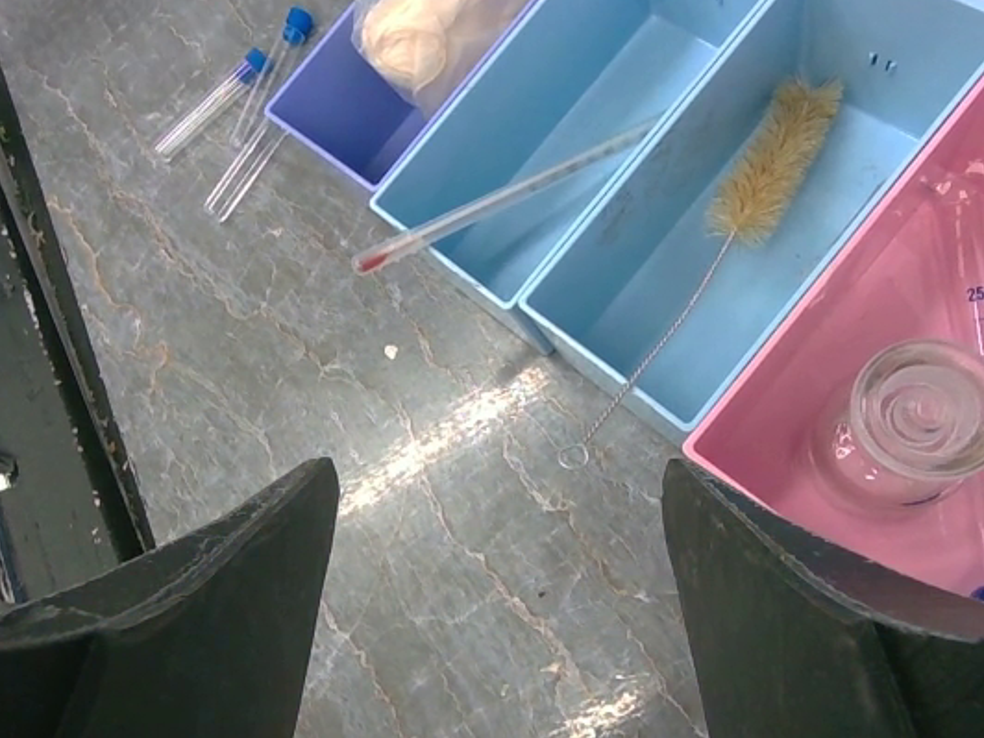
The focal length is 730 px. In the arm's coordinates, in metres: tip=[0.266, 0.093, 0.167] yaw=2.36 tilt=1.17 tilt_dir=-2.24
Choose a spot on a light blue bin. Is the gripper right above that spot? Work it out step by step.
Light blue bin: pixel (862, 21)
Spot straight below the gripper: (598, 540)
Error right in the picture ≈ 0.112 m
Error up in the picture ≈ 0.178 m
Picture right, in the arm's axes = (cos(yaw), sin(yaw)) = (cos(2.36), sin(2.36)) = (-0.710, 0.704)
Picture up, in the arm's axes = (-sin(yaw), cos(yaw)) = (-0.704, -0.710)
Move = error right × picture right + error up × picture up = 0.112 × (-0.710, 0.704) + 0.178 × (-0.704, -0.710) = (-0.205, -0.048) m
New position = tip + move = (0.266, 0.093) + (-0.205, -0.048) = (0.061, 0.045) m
Length of the move = √((-0.205)² + (-0.048)²) = 0.211 m
Lined up (within 0.02 m)? 0.211 ≥ 0.02, so no
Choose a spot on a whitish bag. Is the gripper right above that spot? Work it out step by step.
Whitish bag: pixel (430, 21)
Spot straight below the gripper: (598, 540)
Error right in the picture ≈ -0.050 m
Error up in the picture ≈ 0.201 m
Picture right, in the arm's axes = (cos(yaw), sin(yaw)) = (cos(2.36), sin(2.36)) = (-0.710, 0.704)
Picture up, in the arm's axes = (-sin(yaw), cos(yaw)) = (-0.704, -0.710)
Move = error right × picture right + error up × picture up = -0.050 × (-0.710, 0.704) + 0.201 × (-0.704, -0.710) = (-0.106, -0.178) m
New position = tip + move = (0.266, 0.093) + (-0.106, -0.178) = (0.160, -0.085) m
Length of the move = √((-0.106)² + (-0.178)²) = 0.207 m
Lined up (within 0.02 m)? 0.207 ≥ 0.02, so no
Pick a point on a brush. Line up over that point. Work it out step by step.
Brush: pixel (755, 196)
Spot straight below the gripper: (598, 540)
Error right in the picture ≈ 0.068 m
Error up in the picture ≈ 0.116 m
Picture right, in the arm's axes = (cos(yaw), sin(yaw)) = (cos(2.36), sin(2.36)) = (-0.710, 0.704)
Picture up, in the arm's axes = (-sin(yaw), cos(yaw)) = (-0.704, -0.710)
Move = error right × picture right + error up × picture up = 0.068 × (-0.710, 0.704) + 0.116 × (-0.704, -0.710) = (-0.130, -0.034) m
New position = tip + move = (0.266, 0.093) + (-0.130, -0.034) = (0.136, 0.059) m
Length of the move = √((-0.130)² + (-0.034)²) = 0.134 m
Already lined up (within 0.02 m)? 0.134 ≥ 0.02, so no
